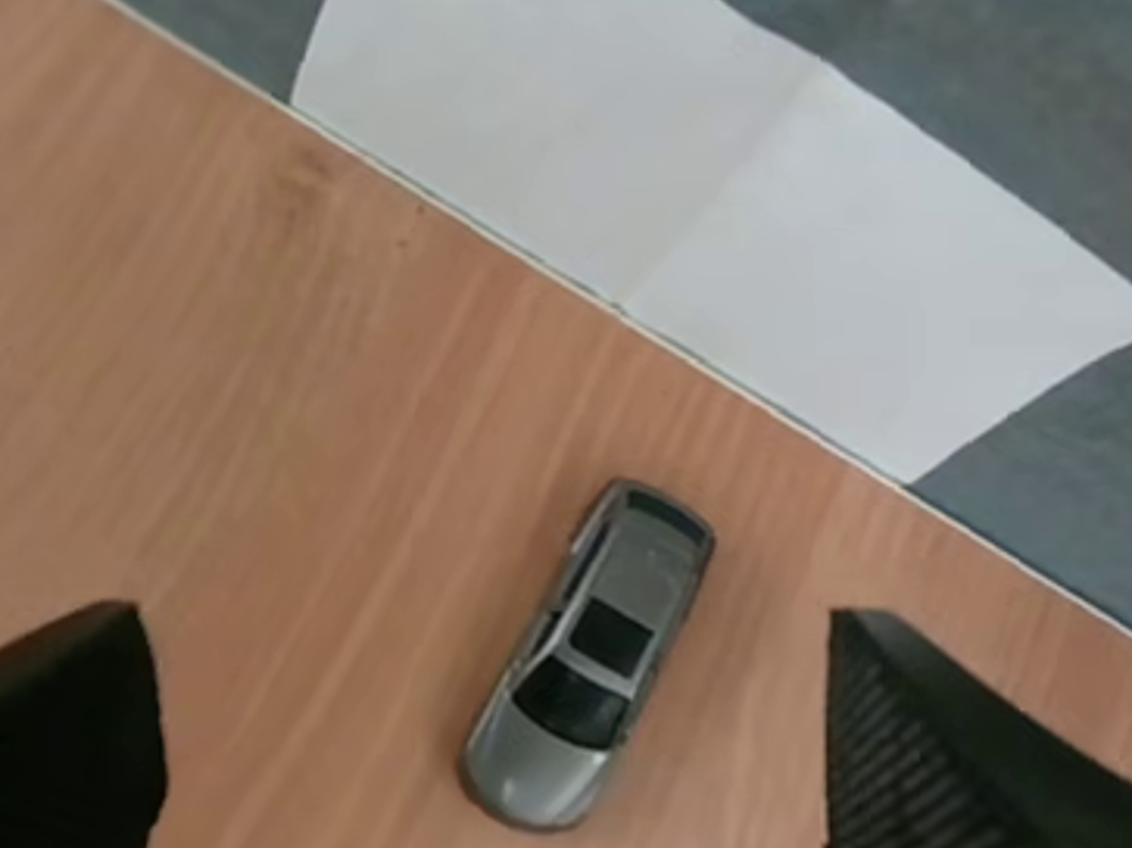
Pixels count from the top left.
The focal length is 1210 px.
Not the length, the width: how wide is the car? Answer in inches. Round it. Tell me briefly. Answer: The width across the car works out to 1 inch.
